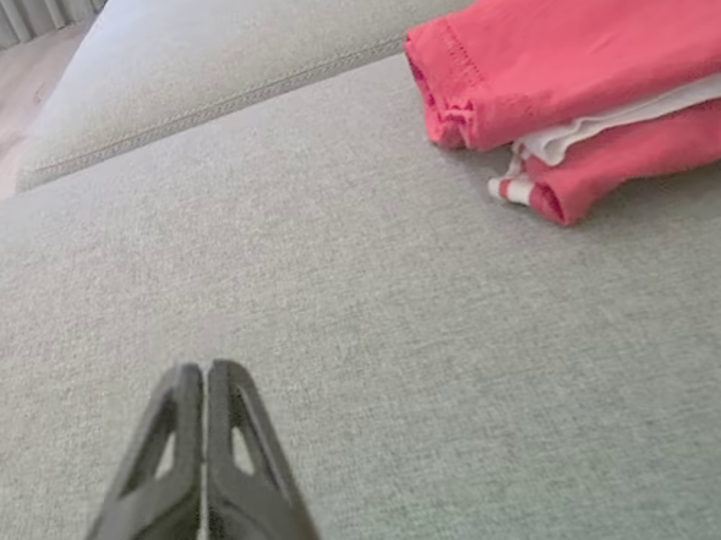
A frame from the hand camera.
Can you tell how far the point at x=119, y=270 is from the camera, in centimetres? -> 29.7 centimetres.
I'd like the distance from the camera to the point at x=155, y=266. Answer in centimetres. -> Its depth is about 29.2 centimetres.
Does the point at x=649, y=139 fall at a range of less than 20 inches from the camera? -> Yep.
